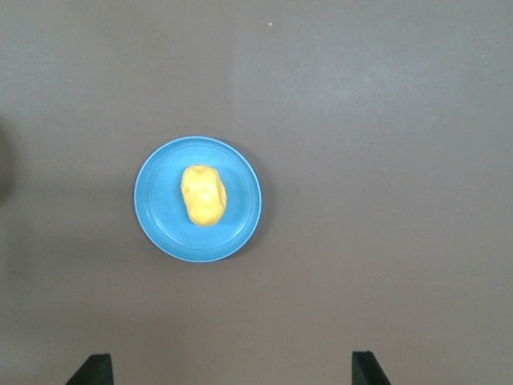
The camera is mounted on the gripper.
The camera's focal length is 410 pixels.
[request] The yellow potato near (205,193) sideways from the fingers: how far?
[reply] 6.5 cm to the left
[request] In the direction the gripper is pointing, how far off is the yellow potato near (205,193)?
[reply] about 43.7 cm
